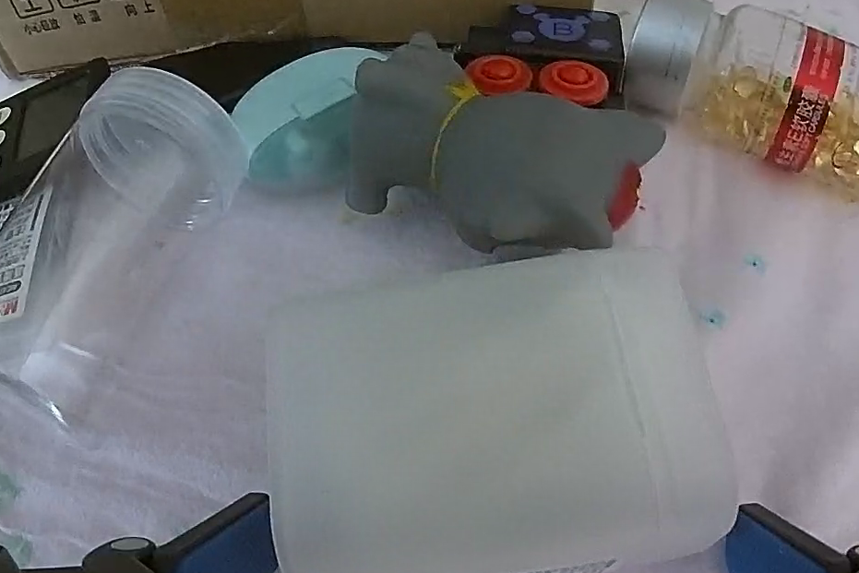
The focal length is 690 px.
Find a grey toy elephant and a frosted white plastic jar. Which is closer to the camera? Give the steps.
Grey toy elephant: pixel (493, 156), depth ≈ 15.3 cm
Frosted white plastic jar: pixel (493, 423), depth ≈ 12.3 cm
Comparison: 12.3 < 15.3
Closer to the camera: frosted white plastic jar
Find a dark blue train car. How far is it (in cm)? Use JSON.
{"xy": [546, 52], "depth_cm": 18.7}
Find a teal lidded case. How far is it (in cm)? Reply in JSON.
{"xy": [299, 120], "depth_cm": 18.1}
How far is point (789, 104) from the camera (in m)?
0.17
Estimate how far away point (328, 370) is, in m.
0.13
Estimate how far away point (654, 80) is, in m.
0.19
